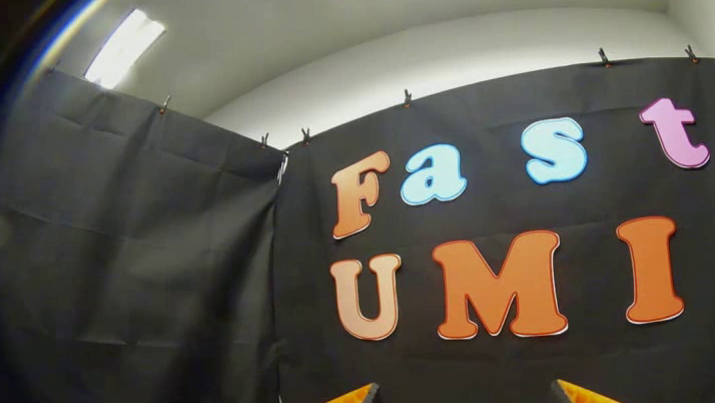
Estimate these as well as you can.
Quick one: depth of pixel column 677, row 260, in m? 0.534 m.
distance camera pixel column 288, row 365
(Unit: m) 1.221 m.
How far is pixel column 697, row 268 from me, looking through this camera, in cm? 48.5 cm.
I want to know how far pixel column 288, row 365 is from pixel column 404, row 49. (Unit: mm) 2525 mm.
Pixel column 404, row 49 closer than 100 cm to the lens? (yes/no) No.
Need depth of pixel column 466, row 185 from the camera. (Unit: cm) 103.8 cm.
